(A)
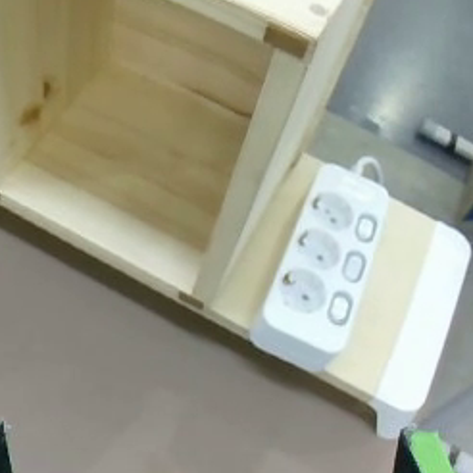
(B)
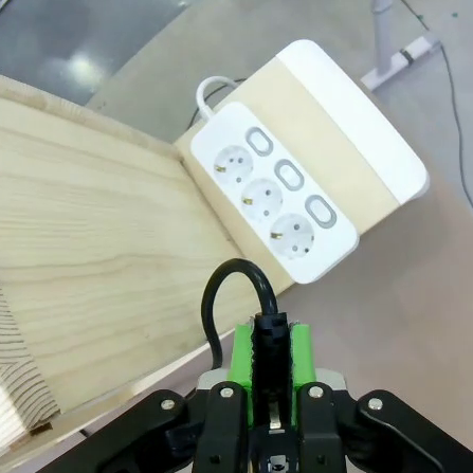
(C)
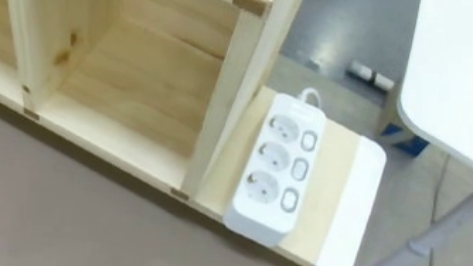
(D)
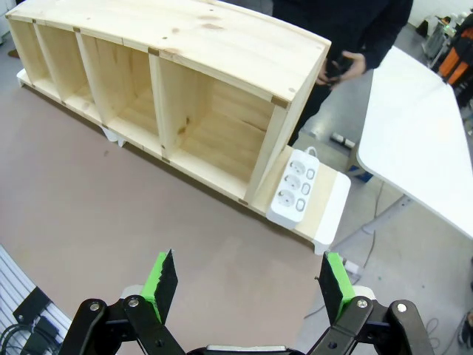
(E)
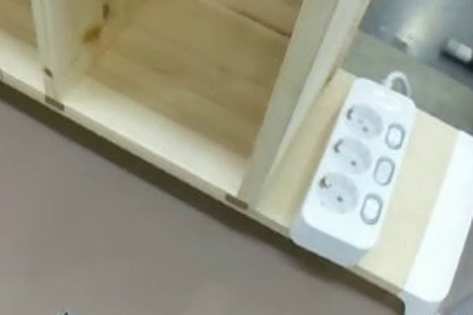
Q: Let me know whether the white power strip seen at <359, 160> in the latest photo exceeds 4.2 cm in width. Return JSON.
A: {"value": true}
